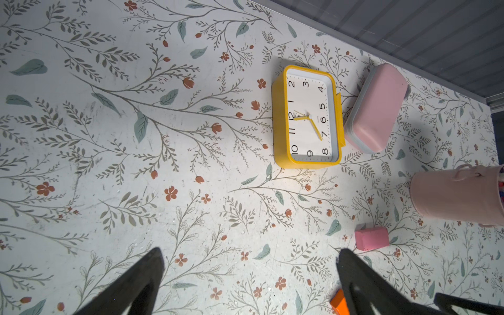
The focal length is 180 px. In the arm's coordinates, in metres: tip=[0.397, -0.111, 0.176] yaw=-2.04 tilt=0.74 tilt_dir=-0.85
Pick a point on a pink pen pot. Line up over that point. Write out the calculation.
Pink pen pot: at (457, 195)
Spot straight below the gripper: (215, 221)
Error right in the picture ≈ 0.393 m
Error up in the picture ≈ 0.031 m
Picture right, in the arm's axes = (cos(yaw), sin(yaw)) = (cos(-2.04), sin(-2.04)) = (-0.452, -0.892)
Picture up, in the arm's axes = (-sin(yaw), cos(yaw)) = (0.892, -0.452)
Move = error right × picture right + error up × picture up = 0.393 × (-0.452, -0.892) + 0.031 × (0.892, -0.452) = (-0.150, -0.365) m
Target = tip + move = (0.397, -0.111) + (-0.150, -0.365) = (0.247, -0.476) m
Length of the move = √((-0.150)² + (-0.365)²) = 0.395 m
Lined up to begin with (within 0.02 m)? 0.395 ≥ 0.02, so no
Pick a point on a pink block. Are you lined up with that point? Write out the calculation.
Pink block: at (371, 239)
Spot straight below the gripper: (215, 221)
Error right in the picture ≈ 0.260 m
Error up in the picture ≈ -0.035 m
Picture right, in the arm's axes = (cos(yaw), sin(yaw)) = (cos(-2.04), sin(-2.04)) = (-0.452, -0.892)
Picture up, in the arm's axes = (-sin(yaw), cos(yaw)) = (0.892, -0.452)
Move = error right × picture right + error up × picture up = 0.260 × (-0.452, -0.892) + (-0.035) × (0.892, -0.452) = (-0.149, -0.216) m
Target = tip + move = (0.397, -0.111) + (-0.149, -0.216) = (0.248, -0.327) m
Length of the move = √((-0.149)² + (-0.216)²) = 0.262 m
Lined up (within 0.02 m)? 0.262 ≥ 0.02, so no
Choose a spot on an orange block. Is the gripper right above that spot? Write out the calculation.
Orange block: at (338, 303)
Spot straight below the gripper: (215, 221)
Error right in the picture ≈ 0.187 m
Error up in the picture ≈ -0.117 m
Picture right, in the arm's axes = (cos(yaw), sin(yaw)) = (cos(-2.04), sin(-2.04)) = (-0.452, -0.892)
Picture up, in the arm's axes = (-sin(yaw), cos(yaw)) = (0.892, -0.452)
Move = error right × picture right + error up × picture up = 0.187 × (-0.452, -0.892) + (-0.117) × (0.892, -0.452) = (-0.189, -0.114) m
Target = tip + move = (0.397, -0.111) + (-0.189, -0.114) = (0.208, -0.225) m
Length of the move = √((-0.189)² + (-0.114)²) = 0.221 m
Lined up (within 0.02 m)? 0.221 ≥ 0.02, so no
